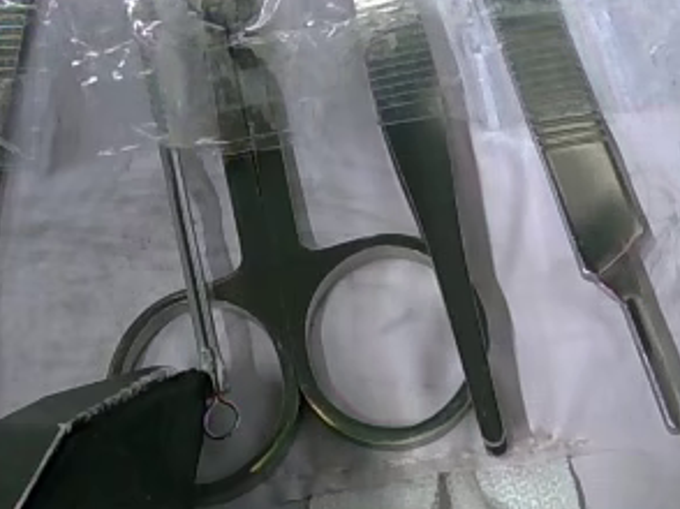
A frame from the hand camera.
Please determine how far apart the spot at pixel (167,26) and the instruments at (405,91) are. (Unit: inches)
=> 1.4 inches.
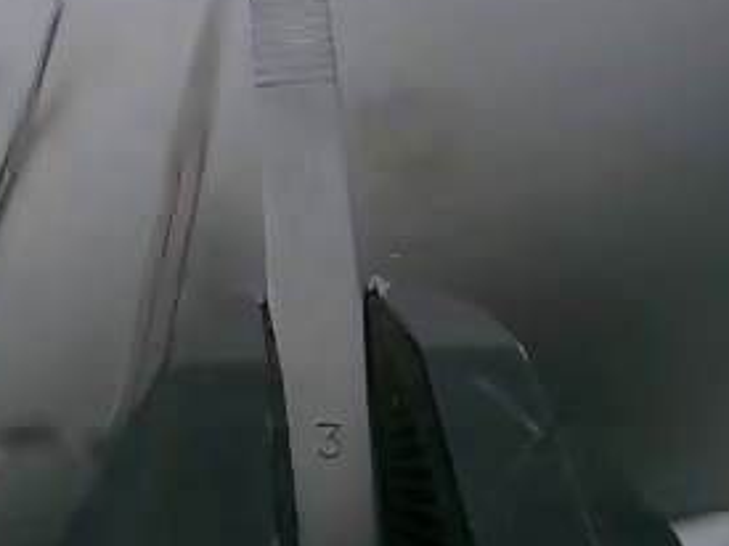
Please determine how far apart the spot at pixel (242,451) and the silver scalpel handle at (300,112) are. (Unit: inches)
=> 1.6 inches.
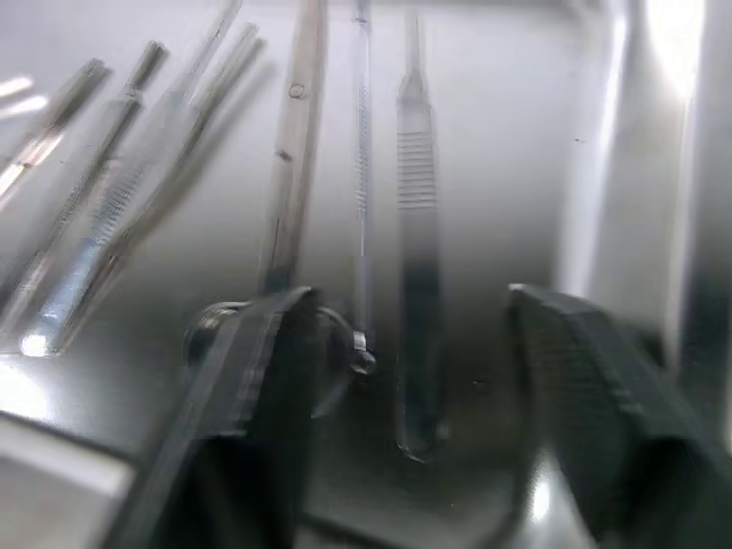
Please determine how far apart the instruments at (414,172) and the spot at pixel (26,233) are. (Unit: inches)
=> 4.6 inches.
